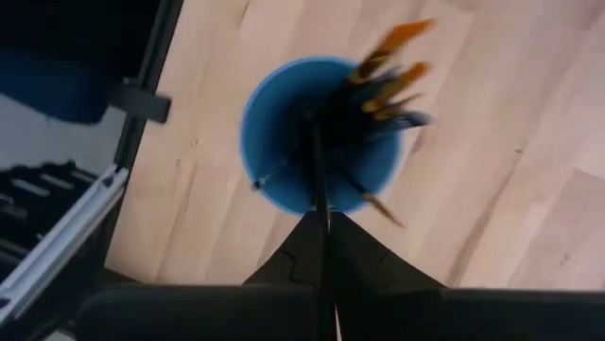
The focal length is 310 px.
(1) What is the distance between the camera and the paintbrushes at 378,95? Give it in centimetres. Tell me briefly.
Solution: The camera is separated from the paintbrushes at 378,95 by 14.6cm.
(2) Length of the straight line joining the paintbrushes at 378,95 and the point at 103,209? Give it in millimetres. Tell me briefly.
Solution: The distance separating the paintbrushes at 378,95 and the point at 103,209 is roughly 277mm.
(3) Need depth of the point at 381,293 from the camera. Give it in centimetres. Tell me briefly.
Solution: The range from the camera to the point at 381,293 is 5.5cm.
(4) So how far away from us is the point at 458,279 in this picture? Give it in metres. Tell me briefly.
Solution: In camera coordinates, the point at 458,279 has a depth of 0.295m.
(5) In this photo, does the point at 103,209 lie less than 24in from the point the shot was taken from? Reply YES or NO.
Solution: YES
